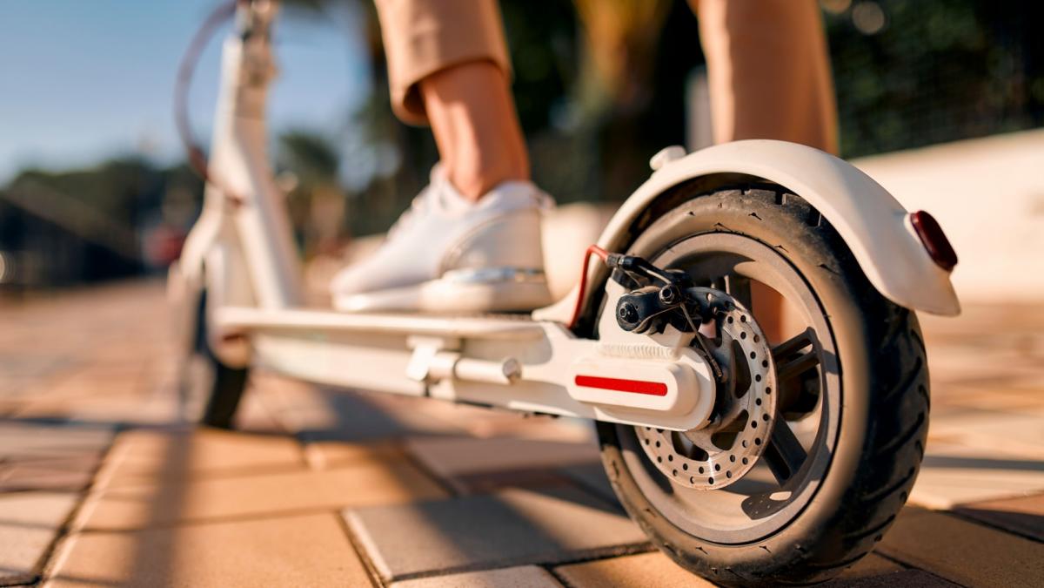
**Estimate the true distance between the perforated brake rotor seen at 729,415 and the rear fender seen at 823,192. Use cm.**
About 14.5 cm.

**Estimate the true distance between the white sneaker seen at 455,255 and the surface at 876,233. Use cm.**
About 38.9 cm.

**Estimate the true distance between the surface at 420,69 and the surface at 770,28. Use cm.**
About 27.7 cm.

